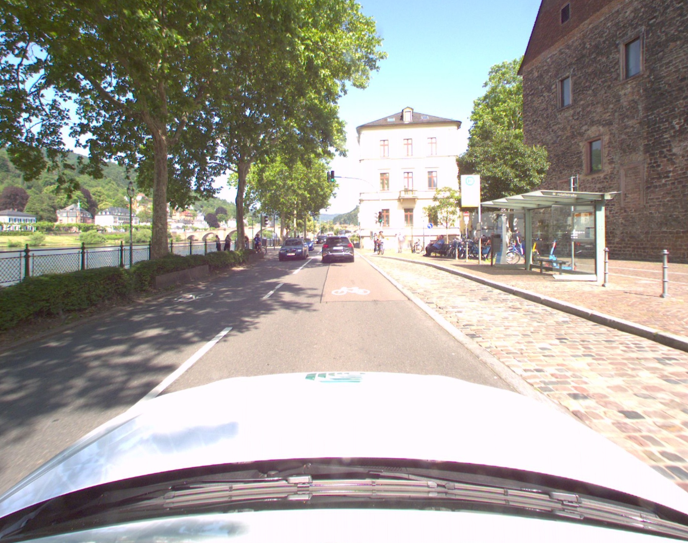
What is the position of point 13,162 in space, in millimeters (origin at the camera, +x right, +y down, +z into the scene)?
(-12048, -3896, 12700)

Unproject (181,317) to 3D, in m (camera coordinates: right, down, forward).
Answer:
(-3.26, 0.88, 7.43)

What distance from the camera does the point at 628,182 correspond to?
66.0 feet

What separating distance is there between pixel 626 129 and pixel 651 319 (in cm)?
1962

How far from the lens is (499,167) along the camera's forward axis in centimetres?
1657

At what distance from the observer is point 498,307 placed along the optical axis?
744 cm

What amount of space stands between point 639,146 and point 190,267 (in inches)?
893

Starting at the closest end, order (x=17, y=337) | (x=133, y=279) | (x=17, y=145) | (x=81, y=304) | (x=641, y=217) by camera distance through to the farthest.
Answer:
(x=17, y=337) → (x=81, y=304) → (x=133, y=279) → (x=17, y=145) → (x=641, y=217)

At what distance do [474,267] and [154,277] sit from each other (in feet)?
36.6

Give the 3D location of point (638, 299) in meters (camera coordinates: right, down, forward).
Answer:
(5.32, 0.48, 7.04)

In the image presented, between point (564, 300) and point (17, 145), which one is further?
point (17, 145)

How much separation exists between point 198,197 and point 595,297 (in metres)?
25.2

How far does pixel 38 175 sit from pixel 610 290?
61.9 ft

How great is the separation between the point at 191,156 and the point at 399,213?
2547 centimetres

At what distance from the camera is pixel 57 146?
14.3m

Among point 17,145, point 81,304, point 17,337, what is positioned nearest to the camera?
point 17,337

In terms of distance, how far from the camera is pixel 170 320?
7.18 meters

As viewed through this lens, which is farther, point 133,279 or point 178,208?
point 178,208

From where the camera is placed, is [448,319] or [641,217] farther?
[641,217]

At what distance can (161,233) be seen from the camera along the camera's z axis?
13188 millimetres

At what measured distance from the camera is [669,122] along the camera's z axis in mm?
17698

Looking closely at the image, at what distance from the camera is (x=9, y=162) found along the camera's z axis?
42.2ft

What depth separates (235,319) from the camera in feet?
22.8
